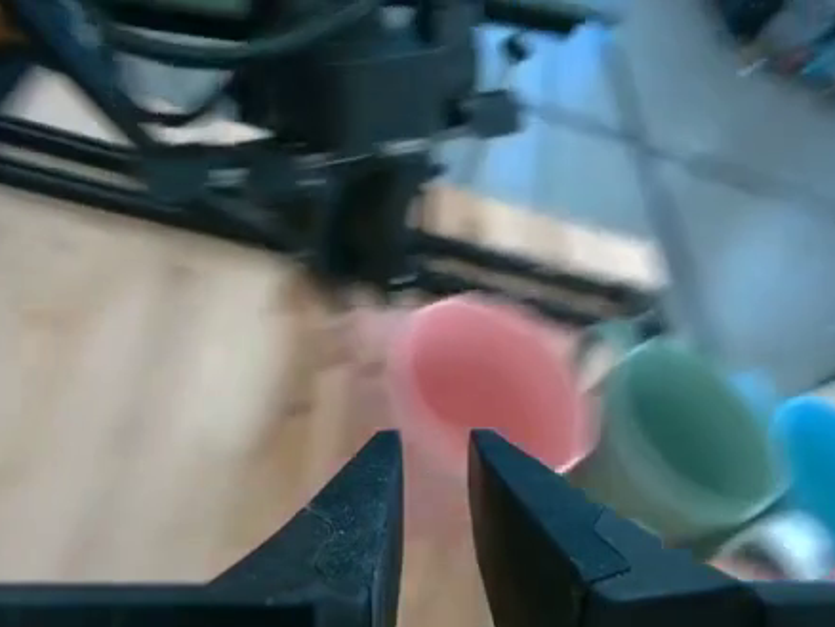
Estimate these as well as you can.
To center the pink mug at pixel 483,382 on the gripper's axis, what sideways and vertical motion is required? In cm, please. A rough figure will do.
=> right by 3 and down by 6
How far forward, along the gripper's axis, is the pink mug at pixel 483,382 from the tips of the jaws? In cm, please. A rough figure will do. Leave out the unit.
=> 16
